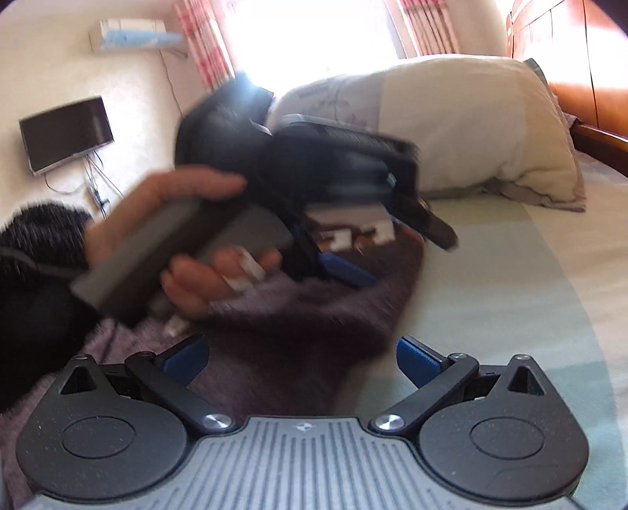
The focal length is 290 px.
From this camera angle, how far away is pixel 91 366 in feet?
0.240

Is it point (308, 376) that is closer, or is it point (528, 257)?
point (308, 376)

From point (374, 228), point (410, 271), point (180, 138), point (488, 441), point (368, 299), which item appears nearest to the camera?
point (488, 441)

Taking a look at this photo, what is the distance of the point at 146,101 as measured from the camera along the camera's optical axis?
2.103 meters

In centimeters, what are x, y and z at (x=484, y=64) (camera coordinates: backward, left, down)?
(-35.1, -32.7, -36.7)

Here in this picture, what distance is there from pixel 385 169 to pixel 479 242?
0.707ft

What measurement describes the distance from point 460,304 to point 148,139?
273.4 centimetres

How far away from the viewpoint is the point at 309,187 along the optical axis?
0.165 meters

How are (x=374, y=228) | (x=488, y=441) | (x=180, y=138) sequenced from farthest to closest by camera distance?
(x=374, y=228)
(x=180, y=138)
(x=488, y=441)

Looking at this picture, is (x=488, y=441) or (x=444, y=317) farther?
(x=444, y=317)

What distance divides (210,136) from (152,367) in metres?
0.126

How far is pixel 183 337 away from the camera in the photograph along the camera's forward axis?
0.297 m

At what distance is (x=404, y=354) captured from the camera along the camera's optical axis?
0.124 m

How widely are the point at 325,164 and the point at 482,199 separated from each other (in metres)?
0.359

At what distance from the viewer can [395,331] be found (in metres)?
0.226

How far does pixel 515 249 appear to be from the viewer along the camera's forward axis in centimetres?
25.6

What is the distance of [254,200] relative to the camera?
168mm

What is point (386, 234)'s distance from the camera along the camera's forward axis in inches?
12.32

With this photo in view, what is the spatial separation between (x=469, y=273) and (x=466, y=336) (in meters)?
0.087

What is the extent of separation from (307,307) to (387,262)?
0.091 m

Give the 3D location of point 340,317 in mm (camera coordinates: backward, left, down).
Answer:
(-200, -26, 34)

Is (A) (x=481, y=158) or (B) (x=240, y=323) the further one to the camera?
(A) (x=481, y=158)

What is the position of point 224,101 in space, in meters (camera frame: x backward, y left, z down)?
(-0.152, 0.048, -0.102)
